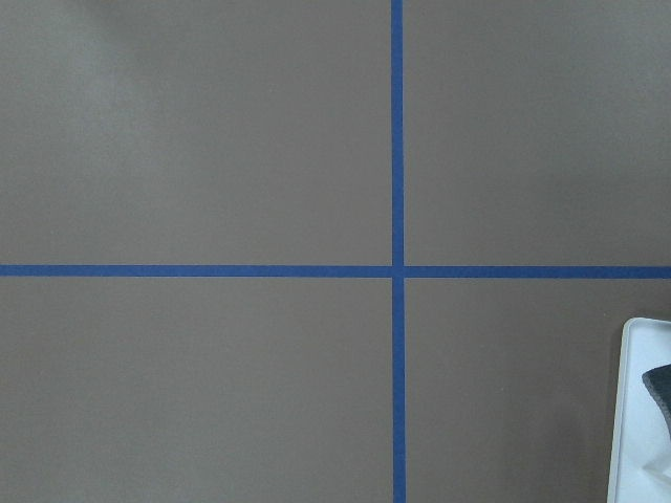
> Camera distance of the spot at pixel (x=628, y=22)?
around 424 millimetres
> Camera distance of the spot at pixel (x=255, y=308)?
around 415 millimetres
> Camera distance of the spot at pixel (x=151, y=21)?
around 450 millimetres
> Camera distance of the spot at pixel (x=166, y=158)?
around 434 millimetres
